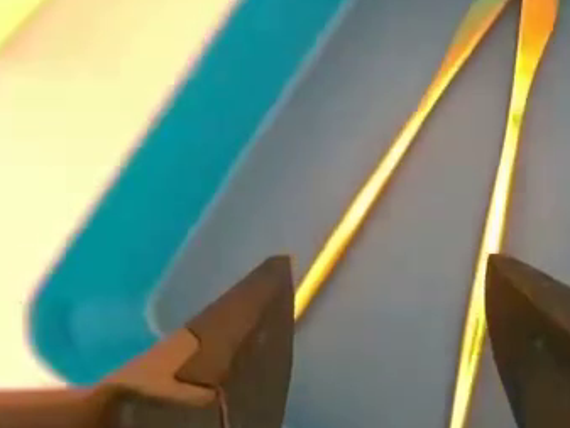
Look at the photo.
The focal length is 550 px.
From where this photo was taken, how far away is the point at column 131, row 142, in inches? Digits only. 10.8
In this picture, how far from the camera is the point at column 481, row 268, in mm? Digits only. 221
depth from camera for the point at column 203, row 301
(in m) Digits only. 0.249
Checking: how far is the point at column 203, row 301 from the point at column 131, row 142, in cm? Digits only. 8.6
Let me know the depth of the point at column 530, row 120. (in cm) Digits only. 22.7
